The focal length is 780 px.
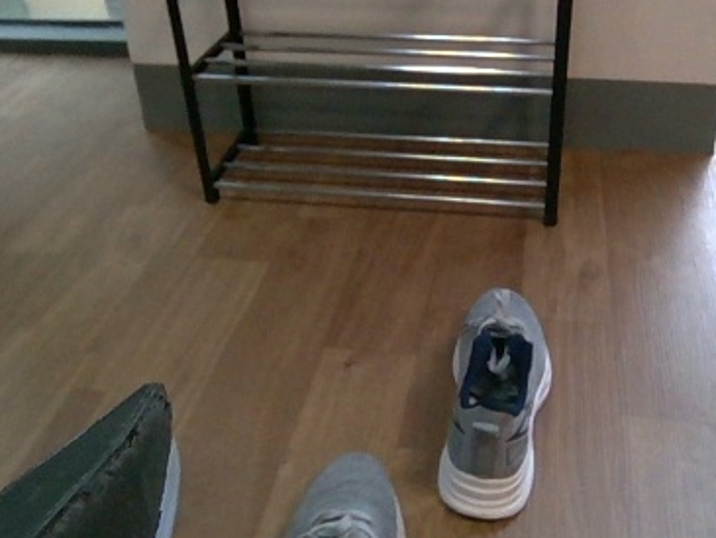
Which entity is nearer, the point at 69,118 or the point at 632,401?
the point at 632,401

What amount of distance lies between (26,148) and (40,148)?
2.4 centimetres

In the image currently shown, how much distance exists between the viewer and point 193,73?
48.30 inches

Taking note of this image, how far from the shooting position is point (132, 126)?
143.4 cm

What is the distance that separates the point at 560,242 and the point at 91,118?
902 mm

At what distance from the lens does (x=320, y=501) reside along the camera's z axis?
0.619 meters

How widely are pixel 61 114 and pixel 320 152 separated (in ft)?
1.717

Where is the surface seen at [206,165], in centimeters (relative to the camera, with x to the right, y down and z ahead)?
(-22.4, -15.5, 119.2)

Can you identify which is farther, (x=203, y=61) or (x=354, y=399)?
(x=203, y=61)

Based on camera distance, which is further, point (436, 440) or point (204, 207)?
point (204, 207)

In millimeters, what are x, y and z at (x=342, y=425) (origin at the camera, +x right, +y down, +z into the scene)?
(-15, 159, 813)

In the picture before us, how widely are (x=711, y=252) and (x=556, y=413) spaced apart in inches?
14.94

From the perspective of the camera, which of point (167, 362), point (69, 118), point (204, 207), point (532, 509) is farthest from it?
point (69, 118)

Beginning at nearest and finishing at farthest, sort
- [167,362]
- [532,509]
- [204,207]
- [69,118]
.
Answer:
[532,509] → [167,362] → [204,207] → [69,118]

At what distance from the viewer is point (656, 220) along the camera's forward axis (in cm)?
107.9

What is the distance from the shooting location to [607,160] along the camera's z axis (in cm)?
123.7

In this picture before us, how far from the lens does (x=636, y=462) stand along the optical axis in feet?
2.438

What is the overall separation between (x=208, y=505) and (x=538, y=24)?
86.8cm

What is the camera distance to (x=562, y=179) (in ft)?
3.902

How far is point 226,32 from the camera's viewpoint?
4.307 ft

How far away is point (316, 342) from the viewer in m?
0.913

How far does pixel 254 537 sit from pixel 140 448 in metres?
0.666

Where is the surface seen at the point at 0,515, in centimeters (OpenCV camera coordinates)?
(-3.3, 2.3, 7.8)
